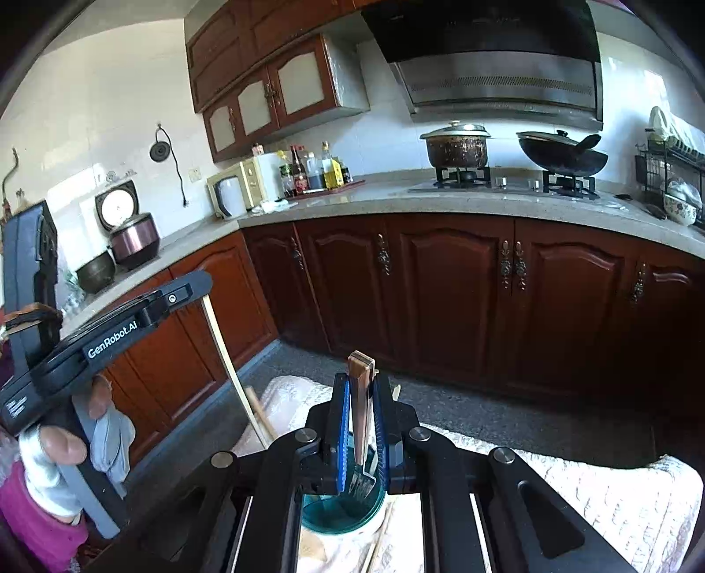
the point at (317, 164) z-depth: 119 centimetres
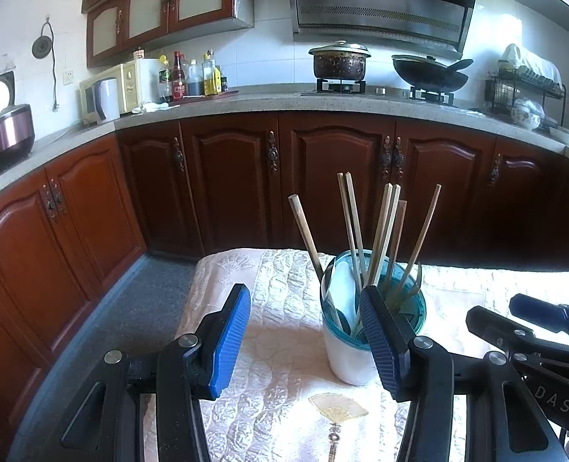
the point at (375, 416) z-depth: 25 centimetres
